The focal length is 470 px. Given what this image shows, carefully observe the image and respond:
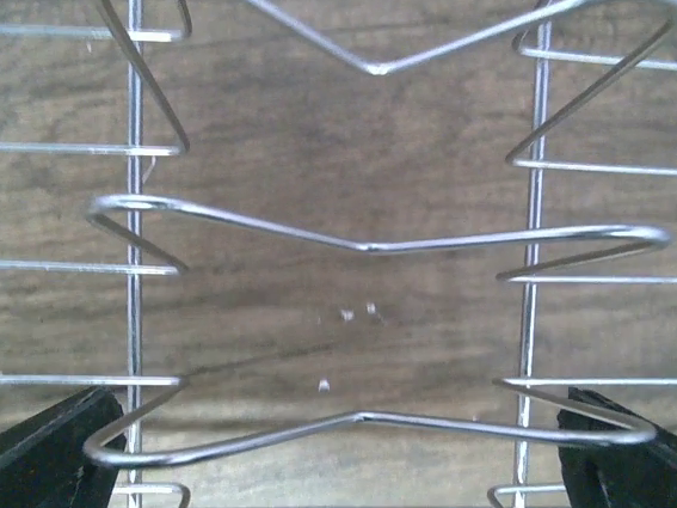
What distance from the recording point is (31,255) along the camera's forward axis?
0.151 m

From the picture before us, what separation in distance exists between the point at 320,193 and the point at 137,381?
3.42 inches

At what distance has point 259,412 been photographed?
153mm

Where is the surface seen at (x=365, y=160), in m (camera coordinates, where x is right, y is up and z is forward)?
(0.010, 0.033, 0.163)

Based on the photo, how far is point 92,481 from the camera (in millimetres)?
85

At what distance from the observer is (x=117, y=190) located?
155mm

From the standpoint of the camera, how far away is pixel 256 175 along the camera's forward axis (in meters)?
0.159

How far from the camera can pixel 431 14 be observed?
0.169 m

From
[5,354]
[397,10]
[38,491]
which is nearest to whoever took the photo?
[38,491]

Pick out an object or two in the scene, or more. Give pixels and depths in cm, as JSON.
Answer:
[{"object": "tines", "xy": [364, 248], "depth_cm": 16.1}]

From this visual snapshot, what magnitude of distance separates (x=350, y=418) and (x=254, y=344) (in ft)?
0.132

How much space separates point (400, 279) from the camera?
16.1 cm

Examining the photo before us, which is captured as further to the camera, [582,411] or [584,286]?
[584,286]

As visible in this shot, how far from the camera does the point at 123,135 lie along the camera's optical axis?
15.6cm

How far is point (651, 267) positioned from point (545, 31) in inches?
3.74

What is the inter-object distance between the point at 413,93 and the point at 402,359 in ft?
0.306

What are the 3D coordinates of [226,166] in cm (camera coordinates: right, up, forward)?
(-3.8, 3.0, 15.9)

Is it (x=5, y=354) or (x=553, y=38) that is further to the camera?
(x=553, y=38)
